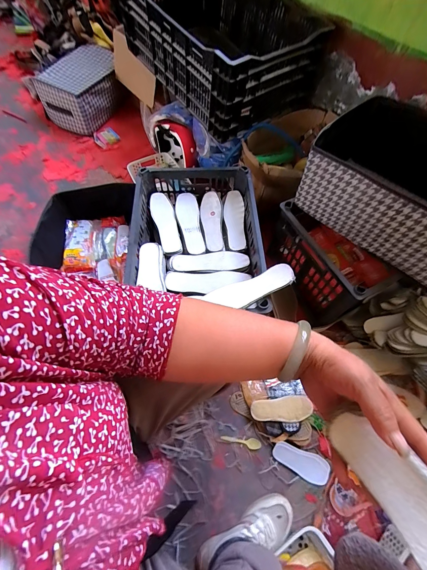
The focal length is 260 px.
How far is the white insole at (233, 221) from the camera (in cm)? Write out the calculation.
Edge pixels: (233, 190), (236, 251)
Actual span ≈ 19.3 cm
Span in the image = √((236 - 233)² + (251 - 190)²) = 61 px
Distance from the camera = focal length × actual span / span in the image = 260 × 19.3 / 61 = 82.3 cm
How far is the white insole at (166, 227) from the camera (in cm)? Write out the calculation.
Edge pixels: (157, 192), (171, 254)
Actual span ≈ 19.4 cm
Span in the image = √((171 - 157)² + (254 - 192)²) = 64 px
Distance from the camera = focal length × actual span / span in the image = 260 × 19.4 / 64 = 78.8 cm
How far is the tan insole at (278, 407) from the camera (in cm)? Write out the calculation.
Edge pixels: (250, 412), (313, 407)
Actual span ≈ 17.2 cm
Span in the image = √((313 - 250)² + (412 - 407)²) = 63 px
Distance from the camera = focal length × actual span / span in the image = 260 × 17.2 / 63 = 71.0 cm
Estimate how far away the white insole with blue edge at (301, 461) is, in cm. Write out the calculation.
Edge pixels: (272, 453), (329, 475)
Actual span ≈ 16.2 cm
Span in the image = √((329 - 272)² + (475 - 453)²) = 61 px
Distance from the camera = focal length × actual span / span in the image = 260 × 16.2 / 61 = 69.0 cm
